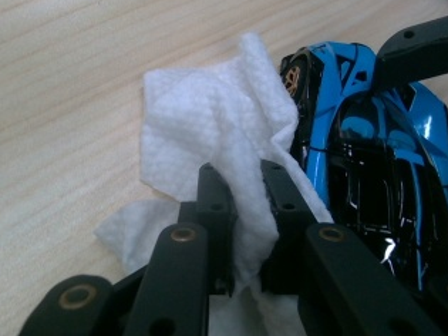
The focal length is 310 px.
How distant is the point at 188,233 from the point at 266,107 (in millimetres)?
53

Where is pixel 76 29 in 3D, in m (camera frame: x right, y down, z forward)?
(-0.059, -0.055, 0.118)

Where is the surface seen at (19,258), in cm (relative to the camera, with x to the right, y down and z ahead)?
(-6.2, 2.7, 9.0)

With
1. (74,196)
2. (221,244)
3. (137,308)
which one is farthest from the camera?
(74,196)

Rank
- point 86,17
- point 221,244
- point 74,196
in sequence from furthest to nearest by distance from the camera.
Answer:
point 86,17, point 74,196, point 221,244

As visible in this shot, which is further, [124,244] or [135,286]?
[124,244]

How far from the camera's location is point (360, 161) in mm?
101

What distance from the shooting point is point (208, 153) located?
0.097 metres

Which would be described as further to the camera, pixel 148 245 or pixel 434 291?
pixel 148 245

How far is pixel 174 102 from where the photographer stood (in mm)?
100

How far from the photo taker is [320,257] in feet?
0.201

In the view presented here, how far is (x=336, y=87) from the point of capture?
11.8 centimetres

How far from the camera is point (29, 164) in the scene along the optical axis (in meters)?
0.098

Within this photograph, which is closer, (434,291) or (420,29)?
(434,291)

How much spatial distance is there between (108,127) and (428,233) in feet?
0.360

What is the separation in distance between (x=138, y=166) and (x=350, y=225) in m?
0.071

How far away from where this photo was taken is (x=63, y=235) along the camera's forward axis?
0.095 meters

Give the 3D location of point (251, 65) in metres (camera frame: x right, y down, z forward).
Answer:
(0.010, -0.038, 0.113)

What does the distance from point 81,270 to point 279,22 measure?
139 millimetres

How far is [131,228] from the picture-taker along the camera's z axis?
0.087 meters

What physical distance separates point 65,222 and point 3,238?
0.71 inches

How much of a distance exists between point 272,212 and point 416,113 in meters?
0.091

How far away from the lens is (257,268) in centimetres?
7.9
